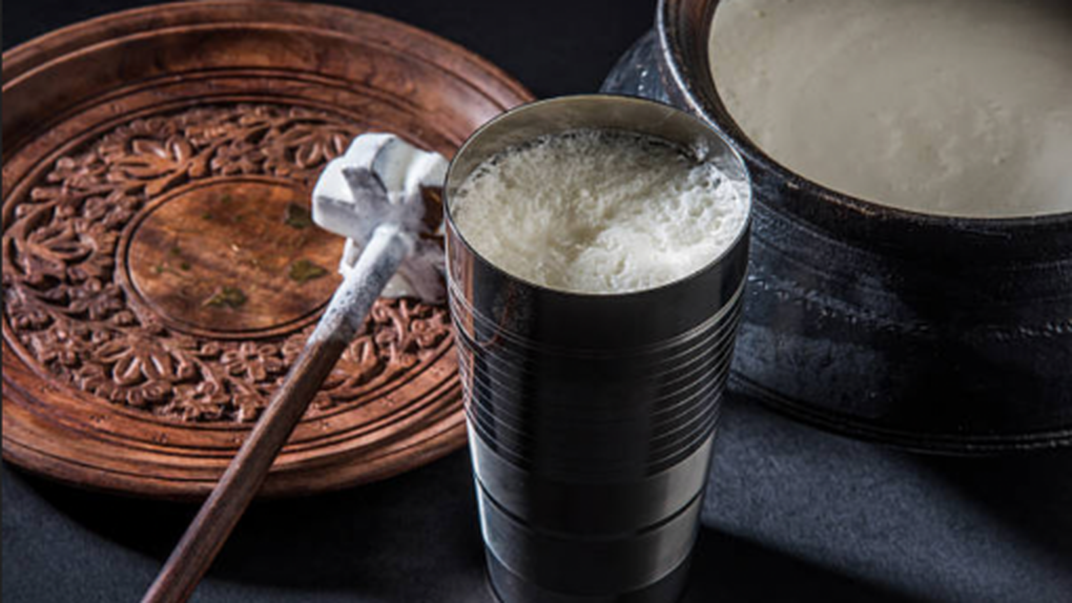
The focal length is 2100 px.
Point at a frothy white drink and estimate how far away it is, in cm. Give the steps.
Position in the image: (600, 213)
Edges: (450, 209), (747, 213)
Span in pixels = √((747 - 450)² + (213 - 209)²) = 297 px
Real span ≈ 8.4 cm
Depth = focal length · real span / span in pixels = 2100 · 8.4 / 297 = 59.4 cm
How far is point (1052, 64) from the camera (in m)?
0.717
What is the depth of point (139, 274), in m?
0.762
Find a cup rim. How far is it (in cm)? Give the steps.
Position in the image: (604, 99)
Edges: (444, 179), (751, 206)
Span in pixels = √((751 - 444)² + (206 - 179)²) = 308 px
Real span ≈ 8.3 cm
Depth = focal length · real span / span in pixels = 2100 · 8.3 / 308 = 56.6 cm
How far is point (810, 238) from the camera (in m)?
0.649
